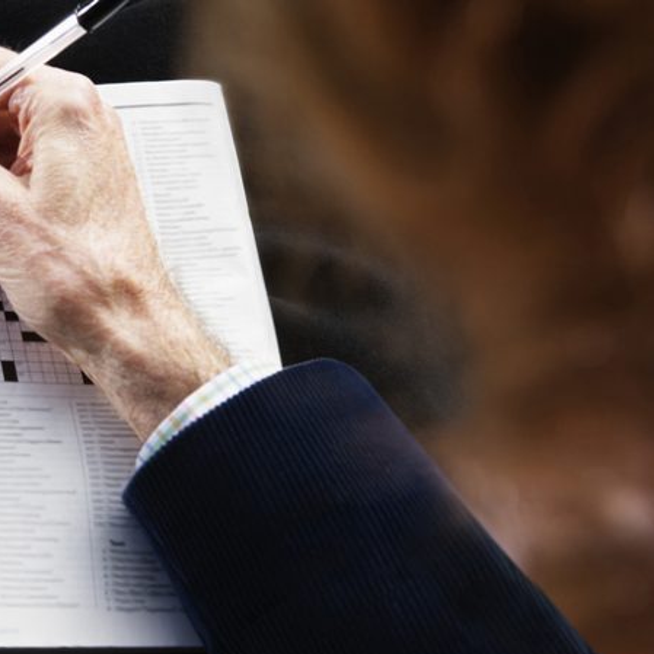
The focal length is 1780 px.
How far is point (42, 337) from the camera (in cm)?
98.6
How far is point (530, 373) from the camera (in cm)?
96.8
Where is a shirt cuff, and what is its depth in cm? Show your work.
Location: (204, 402)
Edges: (136, 458), (273, 361)
Span in the image = √((273 - 136)² + (458 - 361)²) = 168 px
Actual span ≈ 8.8 cm
Depth = focal length · actual span / span in the image = 1780 · 8.8 / 168 = 93.2 cm
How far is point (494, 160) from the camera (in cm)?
93.5
